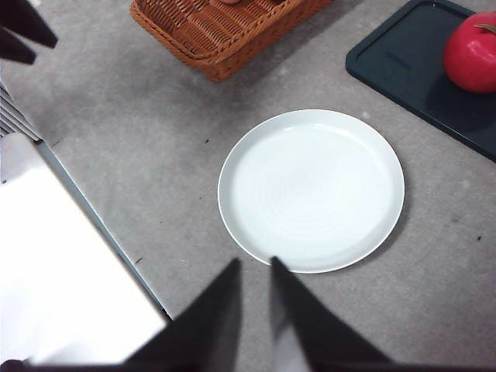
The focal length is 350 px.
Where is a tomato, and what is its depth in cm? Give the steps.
Position in the image: (469, 57)
Edges: (469, 17), (469, 91)
Size in pixels = 91 - 17 = 74 px
Real size ≈ 7.1 cm
Depth = focal length * real size / size in pixels = 350 * 7.1 / 74 = 33.6 cm
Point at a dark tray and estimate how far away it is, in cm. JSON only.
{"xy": [398, 60], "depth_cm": 42.2}
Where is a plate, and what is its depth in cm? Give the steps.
Position in the image: (311, 191)
Edges: (218, 191), (404, 191)
Size in pixels = 404 - 218 = 186 px
Real size ≈ 18.4 cm
Depth = focal length * real size / size in pixels = 350 * 18.4 / 186 = 34.6 cm
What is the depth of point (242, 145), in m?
0.392
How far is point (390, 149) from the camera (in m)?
0.353
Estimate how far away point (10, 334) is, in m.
0.358
